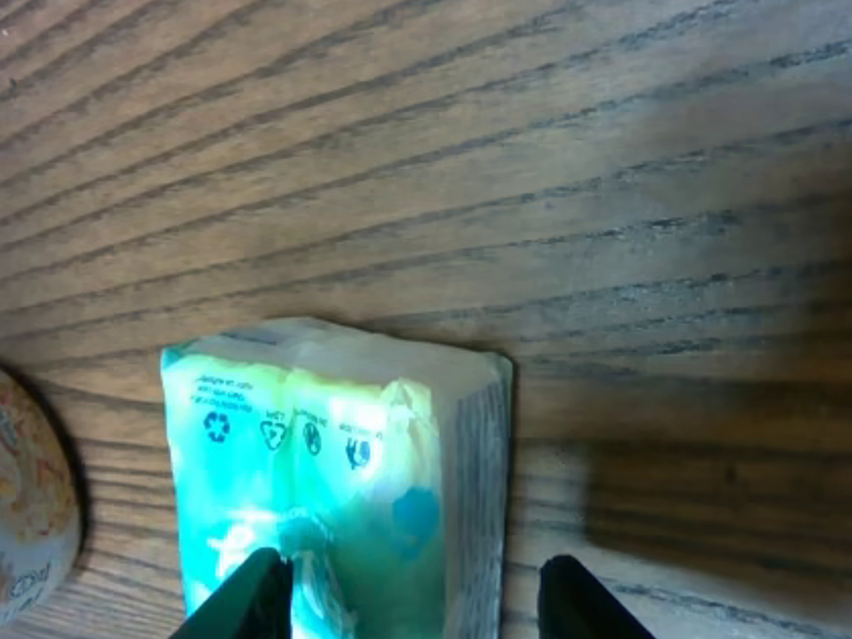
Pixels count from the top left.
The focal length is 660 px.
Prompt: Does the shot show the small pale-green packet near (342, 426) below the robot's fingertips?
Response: No.

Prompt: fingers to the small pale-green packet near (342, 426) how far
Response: 3cm, roughly.

